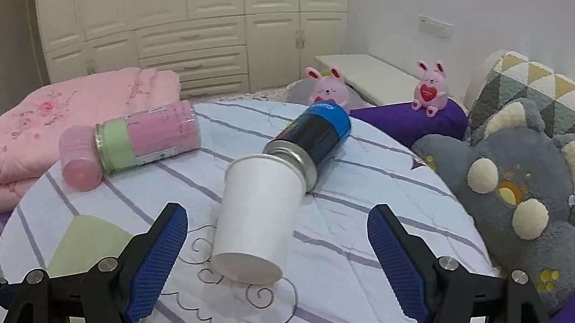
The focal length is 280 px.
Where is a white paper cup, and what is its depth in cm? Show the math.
Location: (264, 189)
Edge pixels: (220, 209), (293, 228)
Apparent span = √((293 − 220)² + (228 − 209)²) = 75 px
True span ≈ 5.7 cm
Depth = focal length × true span ÷ apparent span = 280 × 5.7 ÷ 75 = 21.3 cm
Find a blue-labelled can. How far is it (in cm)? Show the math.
Location: (320, 130)
Edge pixels: (292, 121), (331, 155)
Apparent span = √((331 − 292)² + (155 − 121)²) = 52 px
True span ≈ 5.4 cm
Depth = focal length × true span ÷ apparent span = 280 × 5.4 ÷ 52 = 29.1 cm
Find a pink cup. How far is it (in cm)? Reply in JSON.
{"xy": [82, 173], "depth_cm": 27.8}
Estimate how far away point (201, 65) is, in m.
1.909
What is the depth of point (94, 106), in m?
0.956
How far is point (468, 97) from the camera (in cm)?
78.9
